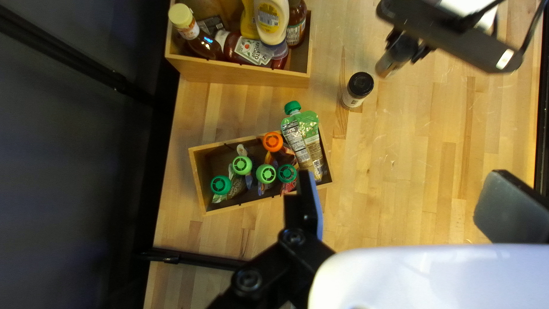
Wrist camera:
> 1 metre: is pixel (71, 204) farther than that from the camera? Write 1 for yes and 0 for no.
0
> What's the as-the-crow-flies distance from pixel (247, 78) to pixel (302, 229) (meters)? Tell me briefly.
approx 0.559 metres
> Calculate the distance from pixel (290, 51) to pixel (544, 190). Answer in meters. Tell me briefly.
Roughly 0.587 metres in a straight line.
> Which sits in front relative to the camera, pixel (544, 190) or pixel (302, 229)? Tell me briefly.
Pixel (302, 229), by the look of it.
